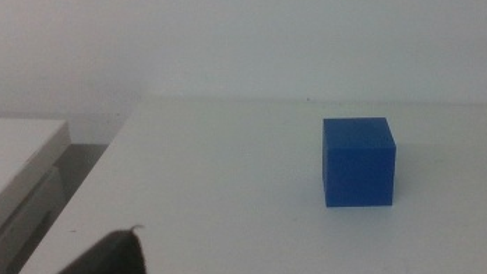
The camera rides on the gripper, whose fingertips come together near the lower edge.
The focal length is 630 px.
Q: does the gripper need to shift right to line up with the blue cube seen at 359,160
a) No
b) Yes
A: b)
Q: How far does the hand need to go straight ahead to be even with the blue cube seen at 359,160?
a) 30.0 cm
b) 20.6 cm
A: a)
